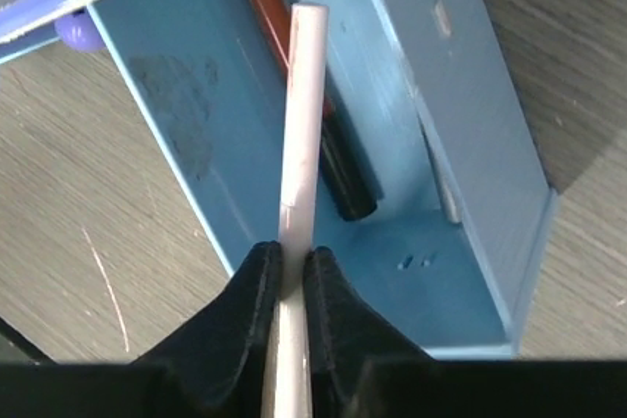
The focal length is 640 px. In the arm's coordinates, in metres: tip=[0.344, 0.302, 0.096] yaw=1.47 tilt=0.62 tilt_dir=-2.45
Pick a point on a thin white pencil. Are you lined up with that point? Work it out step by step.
Thin white pencil: pixel (308, 34)
Where the gripper would land, going straight down: (401, 137)
Gap right in the image ≈ 0.008 m (measured parallel to the ground, though from here the point appears left of the landing spot)
Gap up in the image ≈ 0.054 m
Image right, in the arm's axes = (cos(yaw), sin(yaw)) = (cos(1.47), sin(1.47)) = (0.101, 0.995)
Image up, in the arm's axes = (-sin(yaw), cos(yaw)) = (-0.995, 0.101)
Move = gap right * image right + gap up * image up = 0.008 * (0.101, 0.995) + 0.054 * (-0.995, 0.101) = (-0.053, 0.013) m
Target = tip + move = (0.344, 0.302) + (-0.053, 0.013) = (0.291, 0.315) m
Distance to move = sqrt((-0.053)^2 + 0.013^2) = 0.055 m
Lined up (within 0.02 m)? 0.055 >= 0.02, so no
